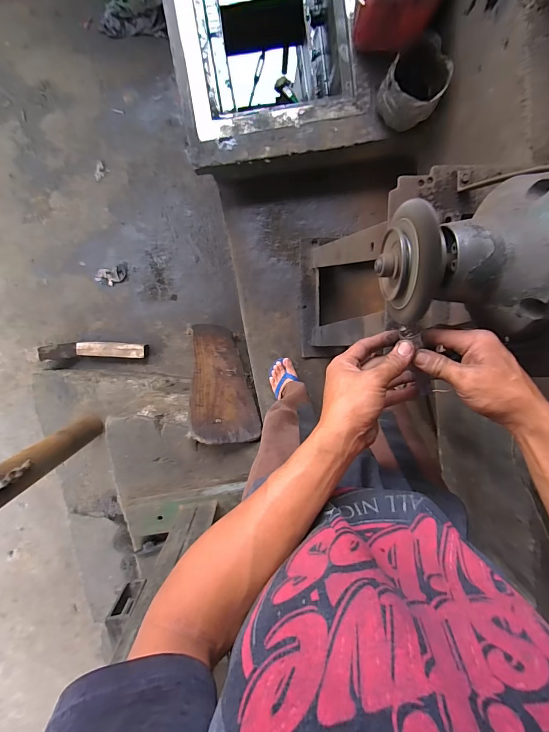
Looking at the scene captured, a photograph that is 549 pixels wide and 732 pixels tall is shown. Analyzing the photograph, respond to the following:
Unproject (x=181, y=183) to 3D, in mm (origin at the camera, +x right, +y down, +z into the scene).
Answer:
(-538, -1059, 1993)

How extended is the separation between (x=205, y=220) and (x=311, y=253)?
104.7 centimetres

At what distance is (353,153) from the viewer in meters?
1.111

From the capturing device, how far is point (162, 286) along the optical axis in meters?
2.097

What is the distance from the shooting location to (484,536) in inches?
43.97

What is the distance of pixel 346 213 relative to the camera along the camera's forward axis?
1241 millimetres

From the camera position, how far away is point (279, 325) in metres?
1.308

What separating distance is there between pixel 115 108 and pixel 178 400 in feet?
5.582

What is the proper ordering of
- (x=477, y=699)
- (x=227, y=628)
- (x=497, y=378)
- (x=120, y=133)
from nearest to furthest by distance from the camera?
(x=477, y=699), (x=227, y=628), (x=497, y=378), (x=120, y=133)

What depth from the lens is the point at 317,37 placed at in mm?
1245

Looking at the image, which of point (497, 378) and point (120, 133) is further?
point (120, 133)

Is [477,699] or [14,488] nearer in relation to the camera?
[477,699]

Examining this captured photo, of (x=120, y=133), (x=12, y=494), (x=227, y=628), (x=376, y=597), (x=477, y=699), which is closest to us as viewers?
(x=477, y=699)

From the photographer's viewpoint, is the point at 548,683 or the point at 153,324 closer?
the point at 548,683

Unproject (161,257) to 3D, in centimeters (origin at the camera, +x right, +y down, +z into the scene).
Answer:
(-68.0, -65.3, 207.1)

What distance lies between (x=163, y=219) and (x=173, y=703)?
2.185 meters

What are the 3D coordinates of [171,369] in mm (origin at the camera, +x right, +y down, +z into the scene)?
(-639, 19, 2146)

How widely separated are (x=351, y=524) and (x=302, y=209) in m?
1.151

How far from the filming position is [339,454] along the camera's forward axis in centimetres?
33.8

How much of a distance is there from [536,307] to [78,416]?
223.9cm

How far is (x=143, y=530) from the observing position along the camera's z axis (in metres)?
1.370

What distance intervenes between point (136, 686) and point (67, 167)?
247.5 cm

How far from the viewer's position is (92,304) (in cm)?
211.5
